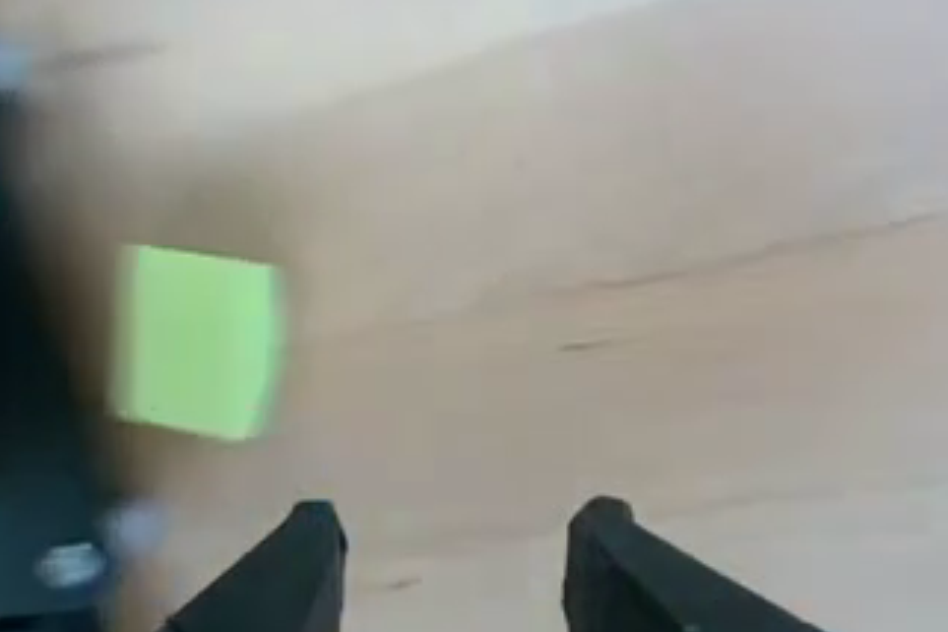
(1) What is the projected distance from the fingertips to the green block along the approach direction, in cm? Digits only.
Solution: 8.5
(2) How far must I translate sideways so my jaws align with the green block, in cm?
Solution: left: 4.0
